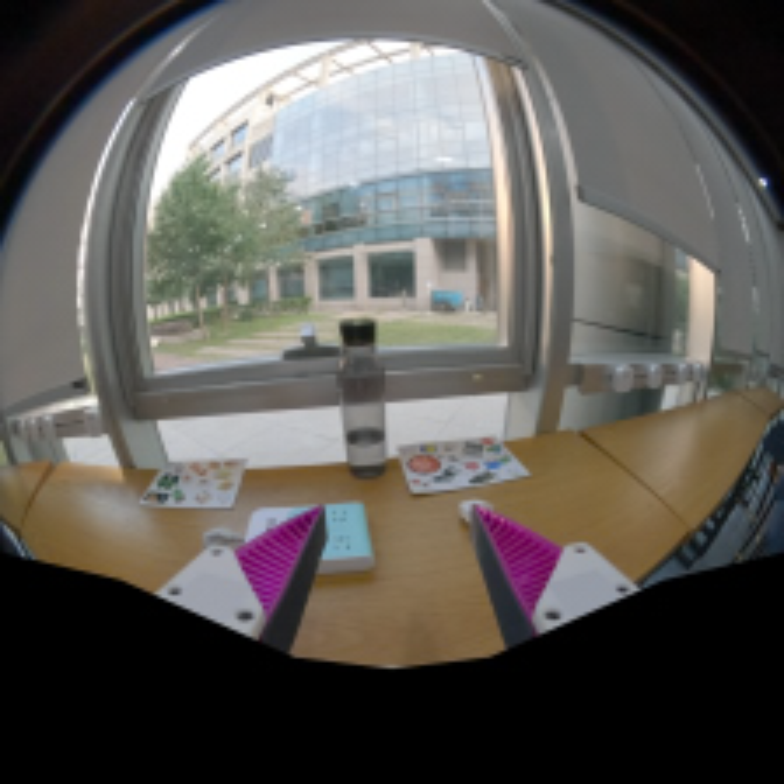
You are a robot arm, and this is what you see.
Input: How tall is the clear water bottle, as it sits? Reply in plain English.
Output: The clear water bottle stands 24.9 cm high.
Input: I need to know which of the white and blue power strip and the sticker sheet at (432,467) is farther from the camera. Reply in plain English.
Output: Out of the white and blue power strip and the sticker sheet at (432,467), the one further from the camera is the sticker sheet.
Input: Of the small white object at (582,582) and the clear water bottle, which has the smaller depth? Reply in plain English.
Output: Between the small white object at (582,582) and the clear water bottle, the one more in the foreground is the small white object.
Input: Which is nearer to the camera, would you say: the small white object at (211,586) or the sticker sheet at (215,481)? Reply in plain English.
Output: Between the sticker sheet at (215,481) and the small white object at (211,586), the nearer to the camera turns out to be the small white object.
